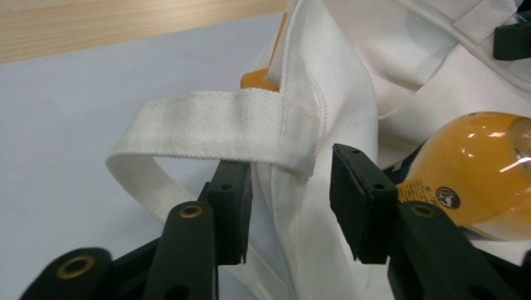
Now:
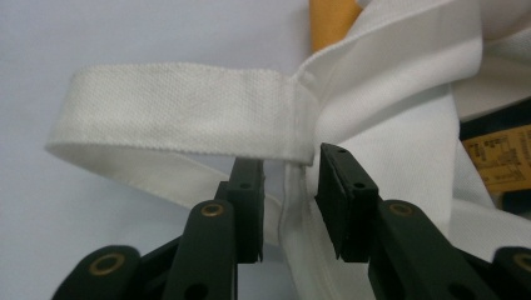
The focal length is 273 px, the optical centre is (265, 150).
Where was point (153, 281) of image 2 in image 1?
on the gripper
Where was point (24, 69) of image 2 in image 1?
[17, 166]
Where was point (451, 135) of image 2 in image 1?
hidden
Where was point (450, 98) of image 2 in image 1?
hidden
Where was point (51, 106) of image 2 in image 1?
[41, 195]
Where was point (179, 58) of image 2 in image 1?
hidden
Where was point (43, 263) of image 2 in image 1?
out of view
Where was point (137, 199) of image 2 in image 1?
hidden
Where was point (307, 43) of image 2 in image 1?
hidden
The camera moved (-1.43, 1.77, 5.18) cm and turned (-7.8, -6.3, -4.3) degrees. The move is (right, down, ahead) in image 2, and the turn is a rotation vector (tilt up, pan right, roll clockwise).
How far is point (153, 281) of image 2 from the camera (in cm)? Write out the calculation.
Match in image 1: it moves with the camera, so can't triangulate
Depth ≈ 6.1 cm
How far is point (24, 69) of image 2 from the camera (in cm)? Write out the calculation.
Match in image 1: (17, 166)
Lens distortion: small
With the camera's turn undone = (17, 166) rotated by (7.8, 6.3, 4.3) degrees = (67, 113)
Parallax in y = 113 - 69 = 44 px
Pixels from centre = 113 - 150 = -37 px
Depth = (focal length · move down - pixels from centre · move ahead) / parallax = (273 · 1.77 - (-37) · 5.18) / 44 = (483.21 - (-191.66)) / 44 = 674.87 / 44 = 15.3 cm
